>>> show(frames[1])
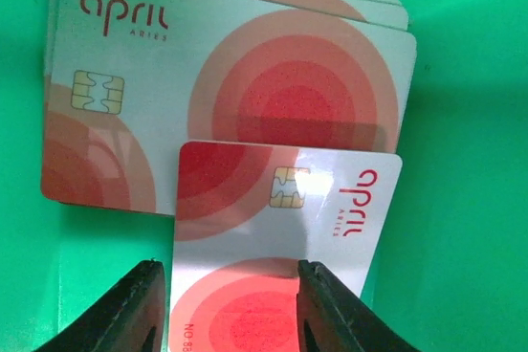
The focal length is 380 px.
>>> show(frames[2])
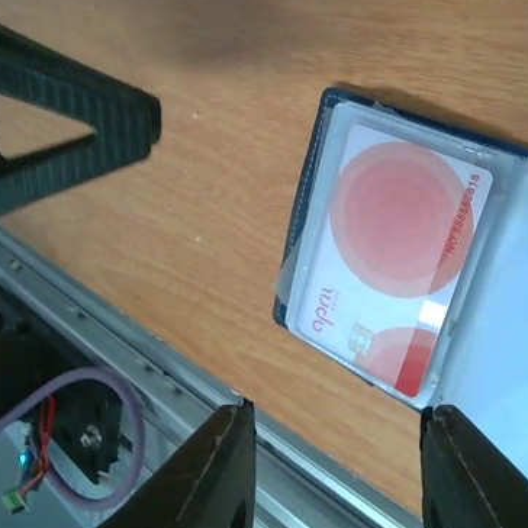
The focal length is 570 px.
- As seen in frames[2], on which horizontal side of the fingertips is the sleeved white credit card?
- right
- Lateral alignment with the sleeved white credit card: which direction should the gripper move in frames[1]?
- left
